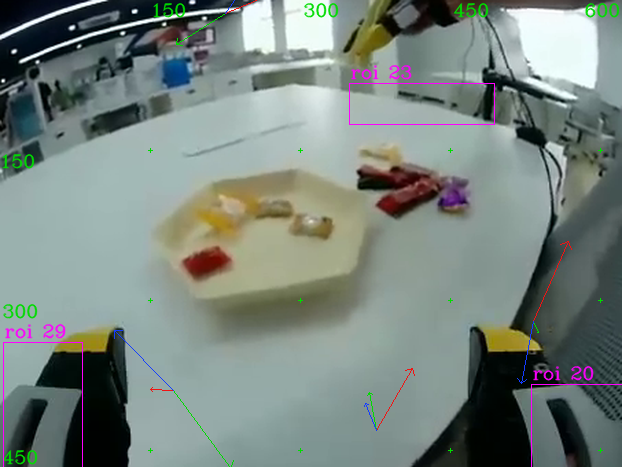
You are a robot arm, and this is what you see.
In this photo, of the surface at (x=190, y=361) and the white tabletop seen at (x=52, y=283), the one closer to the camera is the surface at (x=190, y=361).
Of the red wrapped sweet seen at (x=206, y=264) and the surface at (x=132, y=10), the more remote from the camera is the surface at (x=132, y=10).
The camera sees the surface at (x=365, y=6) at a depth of 3135 mm.
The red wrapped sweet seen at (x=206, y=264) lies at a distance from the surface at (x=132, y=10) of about 6911 mm.
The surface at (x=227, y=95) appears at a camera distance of 2339 mm.
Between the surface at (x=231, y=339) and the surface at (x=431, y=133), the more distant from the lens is the surface at (x=431, y=133).
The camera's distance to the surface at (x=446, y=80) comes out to 1918 mm.
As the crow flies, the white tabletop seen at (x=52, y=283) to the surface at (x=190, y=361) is 221 mm.
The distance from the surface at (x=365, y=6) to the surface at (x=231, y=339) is 4472 mm.
